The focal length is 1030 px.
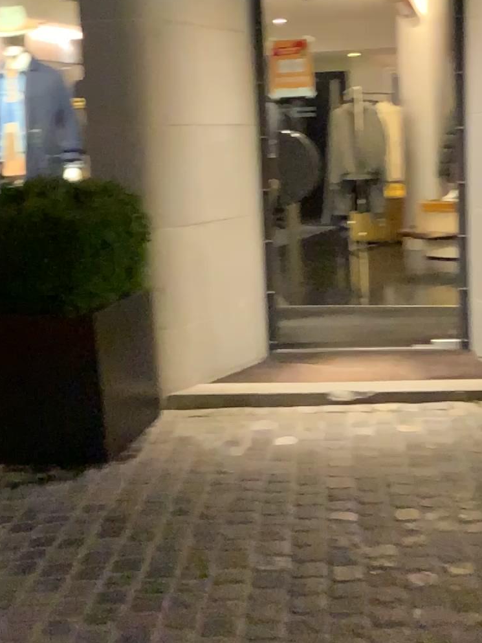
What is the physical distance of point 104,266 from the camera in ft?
13.2

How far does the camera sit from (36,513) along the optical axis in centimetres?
361

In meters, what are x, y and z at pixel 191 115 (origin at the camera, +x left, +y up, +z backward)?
(0.24, 0.99, -4.91)

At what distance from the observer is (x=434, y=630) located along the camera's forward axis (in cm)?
258

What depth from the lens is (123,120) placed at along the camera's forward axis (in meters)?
4.54

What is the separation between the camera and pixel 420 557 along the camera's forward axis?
3002 mm

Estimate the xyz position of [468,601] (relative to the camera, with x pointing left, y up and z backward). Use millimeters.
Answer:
(-595, -729, -2711)

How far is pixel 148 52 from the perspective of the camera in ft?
14.9

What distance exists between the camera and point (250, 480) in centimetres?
376

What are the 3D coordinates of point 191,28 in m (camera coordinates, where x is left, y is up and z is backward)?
(0.24, 1.41, -4.90)

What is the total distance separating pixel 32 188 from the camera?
4.20 m

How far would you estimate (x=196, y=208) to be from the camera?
4.95 meters
